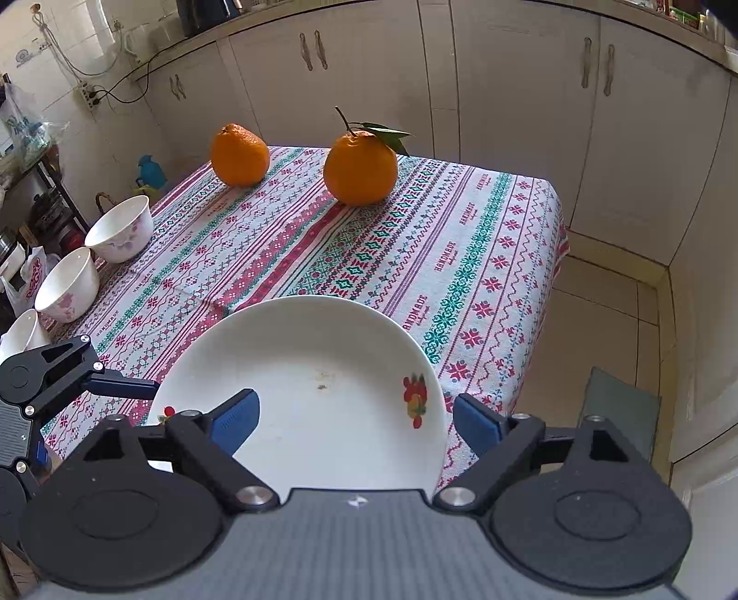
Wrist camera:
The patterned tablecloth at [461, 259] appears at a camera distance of 29.6 centimetres.
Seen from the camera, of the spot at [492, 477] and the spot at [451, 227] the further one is the spot at [451, 227].
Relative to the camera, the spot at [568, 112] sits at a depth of 64.7 centimetres.
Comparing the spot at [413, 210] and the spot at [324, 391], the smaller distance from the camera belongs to the spot at [324, 391].
